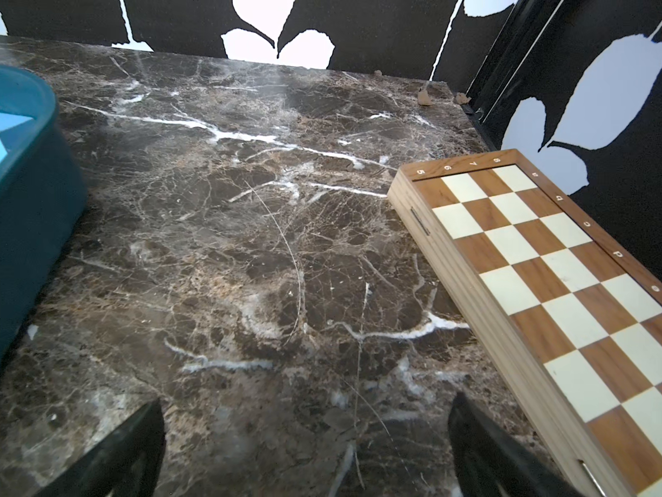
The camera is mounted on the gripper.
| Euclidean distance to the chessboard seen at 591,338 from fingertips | 6.7 inches |
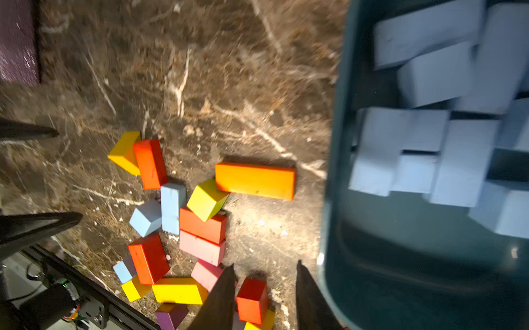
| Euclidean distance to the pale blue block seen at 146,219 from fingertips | 8.3 inches |
